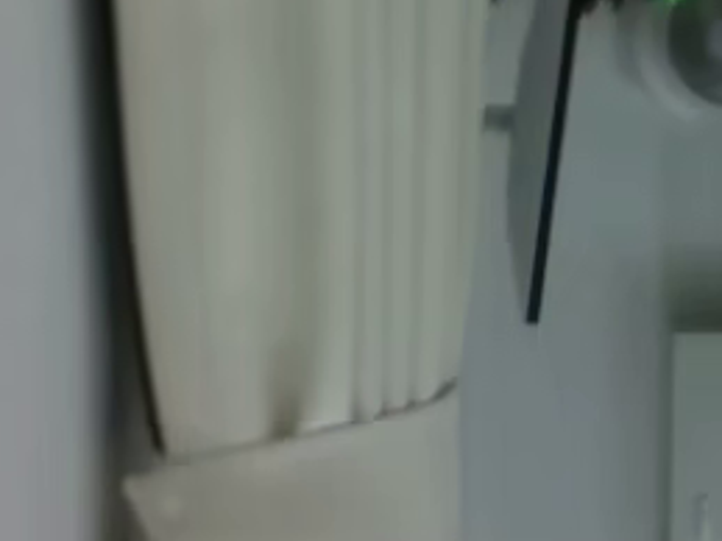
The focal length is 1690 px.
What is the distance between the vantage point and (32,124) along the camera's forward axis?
682mm

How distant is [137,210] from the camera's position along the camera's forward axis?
0.748 meters

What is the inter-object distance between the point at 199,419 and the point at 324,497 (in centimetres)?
6.8

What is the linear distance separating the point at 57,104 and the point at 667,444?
205.9 centimetres

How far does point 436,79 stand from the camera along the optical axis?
75.4cm

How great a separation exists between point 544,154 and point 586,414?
50.35 inches

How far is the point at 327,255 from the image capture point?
0.746 metres

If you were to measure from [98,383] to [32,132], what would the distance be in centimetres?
14.3

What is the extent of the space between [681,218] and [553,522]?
1.752 ft

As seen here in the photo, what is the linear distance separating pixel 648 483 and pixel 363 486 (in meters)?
1.970

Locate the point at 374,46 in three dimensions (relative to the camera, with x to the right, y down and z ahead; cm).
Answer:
(0.6, -9.6, 72.8)

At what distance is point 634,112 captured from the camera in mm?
2597

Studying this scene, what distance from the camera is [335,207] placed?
740 millimetres

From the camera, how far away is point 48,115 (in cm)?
69.7

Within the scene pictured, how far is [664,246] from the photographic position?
8.607ft

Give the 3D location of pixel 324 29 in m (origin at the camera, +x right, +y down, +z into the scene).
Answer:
(-0.015, -0.102, 0.717)

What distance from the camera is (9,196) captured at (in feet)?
2.184

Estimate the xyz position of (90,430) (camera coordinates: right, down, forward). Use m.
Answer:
(-0.118, 0.071, 0.772)
